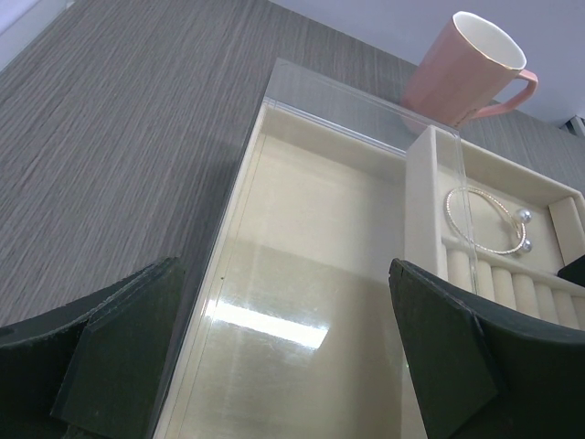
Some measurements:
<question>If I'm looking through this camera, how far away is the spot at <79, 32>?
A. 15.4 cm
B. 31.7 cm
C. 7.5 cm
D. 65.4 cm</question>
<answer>B</answer>
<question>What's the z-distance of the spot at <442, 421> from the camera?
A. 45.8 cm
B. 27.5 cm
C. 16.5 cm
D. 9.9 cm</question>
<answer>D</answer>
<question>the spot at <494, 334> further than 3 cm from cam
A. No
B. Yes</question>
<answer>B</answer>
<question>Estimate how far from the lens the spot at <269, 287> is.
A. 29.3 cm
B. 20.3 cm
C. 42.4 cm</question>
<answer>B</answer>
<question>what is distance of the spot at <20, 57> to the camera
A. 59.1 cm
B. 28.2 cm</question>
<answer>B</answer>
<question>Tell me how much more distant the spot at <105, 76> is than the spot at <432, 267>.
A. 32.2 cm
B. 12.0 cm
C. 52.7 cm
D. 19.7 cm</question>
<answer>B</answer>
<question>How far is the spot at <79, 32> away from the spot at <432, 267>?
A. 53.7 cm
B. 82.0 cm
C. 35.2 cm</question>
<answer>C</answer>
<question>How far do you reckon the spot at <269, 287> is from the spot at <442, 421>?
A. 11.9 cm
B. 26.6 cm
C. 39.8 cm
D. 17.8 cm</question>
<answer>A</answer>
